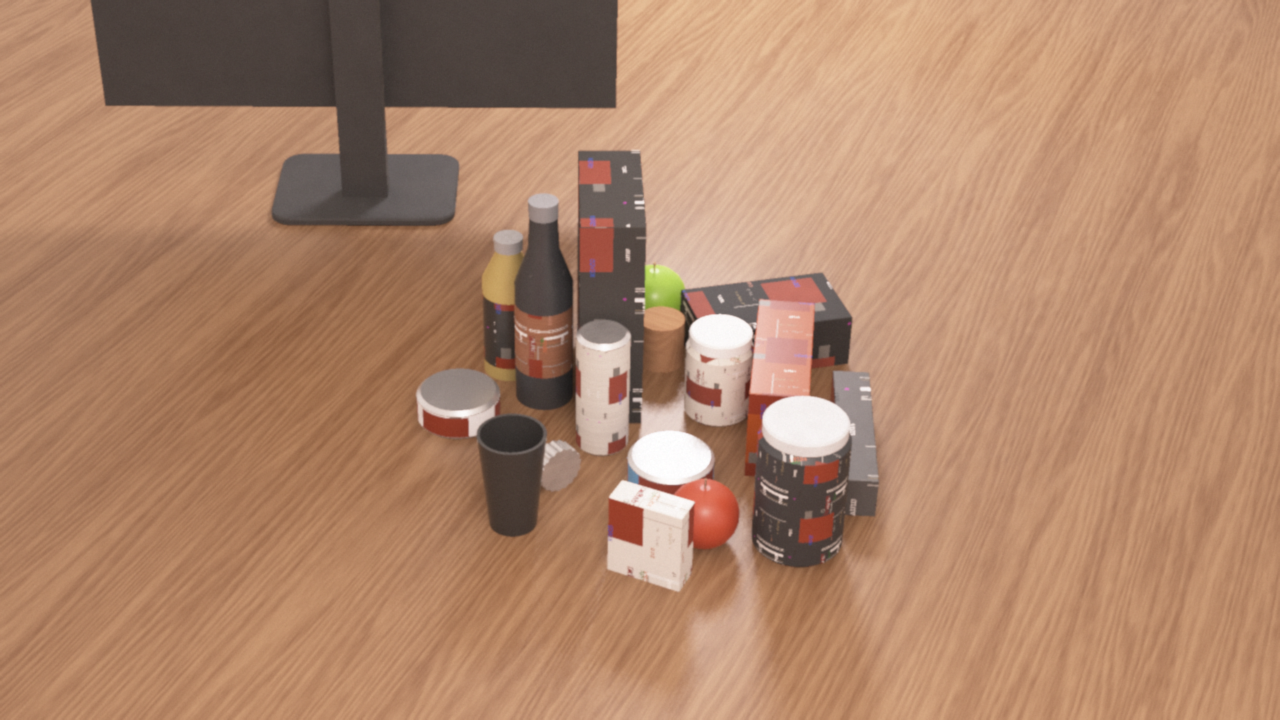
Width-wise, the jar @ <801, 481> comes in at 0.08m.
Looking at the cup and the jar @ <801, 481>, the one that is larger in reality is the jar.
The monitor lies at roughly 2.31m from the camera.
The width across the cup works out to 0.05m.
